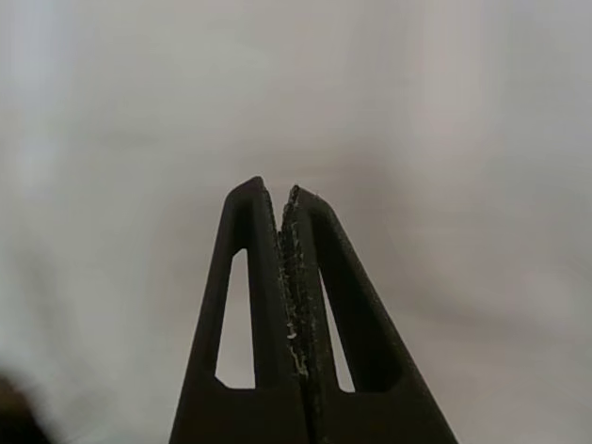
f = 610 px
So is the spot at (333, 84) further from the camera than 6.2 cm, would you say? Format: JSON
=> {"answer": true}
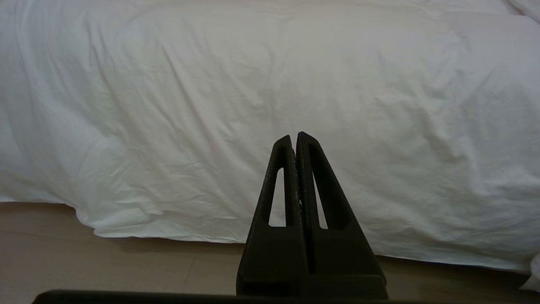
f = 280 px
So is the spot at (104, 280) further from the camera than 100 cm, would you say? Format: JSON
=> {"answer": false}
